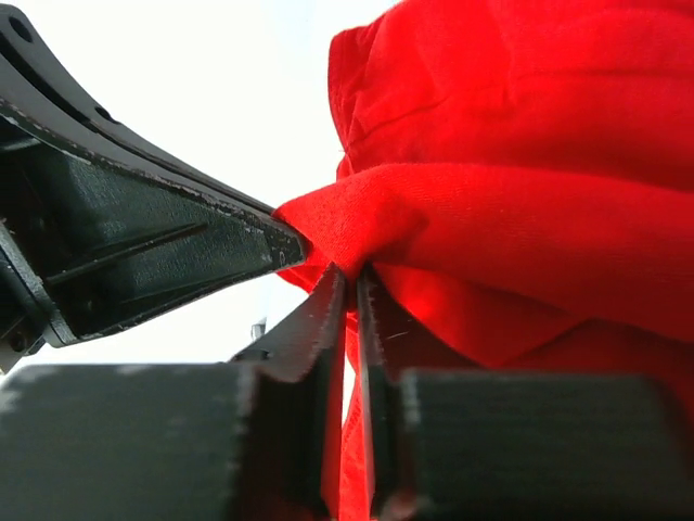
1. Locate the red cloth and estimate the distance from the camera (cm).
(455, 206), 12.5 centimetres
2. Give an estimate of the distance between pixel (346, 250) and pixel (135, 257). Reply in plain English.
Just about 7.8 centimetres.
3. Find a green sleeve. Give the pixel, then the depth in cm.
This photo doesn't show any green sleeve.
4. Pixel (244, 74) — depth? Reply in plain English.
The depth is 42.1 centimetres.
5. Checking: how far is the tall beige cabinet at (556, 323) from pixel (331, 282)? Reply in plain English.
I don't see any tall beige cabinet in this image.
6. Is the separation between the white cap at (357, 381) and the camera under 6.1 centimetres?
No white cap in view, so I can't say.
